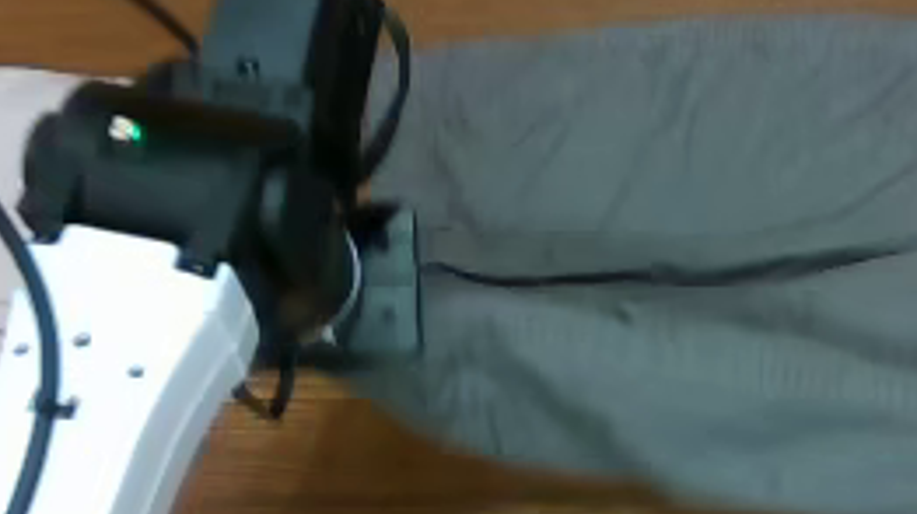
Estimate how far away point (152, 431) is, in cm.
46.3
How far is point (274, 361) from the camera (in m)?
0.673
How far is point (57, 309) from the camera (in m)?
0.465
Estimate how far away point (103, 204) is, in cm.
48.0
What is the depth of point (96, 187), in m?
0.483
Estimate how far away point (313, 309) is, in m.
0.616
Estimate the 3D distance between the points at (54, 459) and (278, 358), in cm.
22.6
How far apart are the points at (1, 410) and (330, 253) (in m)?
0.170
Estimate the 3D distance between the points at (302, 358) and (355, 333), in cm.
2.4
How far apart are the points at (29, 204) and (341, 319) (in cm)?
19.2
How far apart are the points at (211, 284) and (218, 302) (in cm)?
0.6
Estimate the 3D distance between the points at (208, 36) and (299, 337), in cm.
13.4
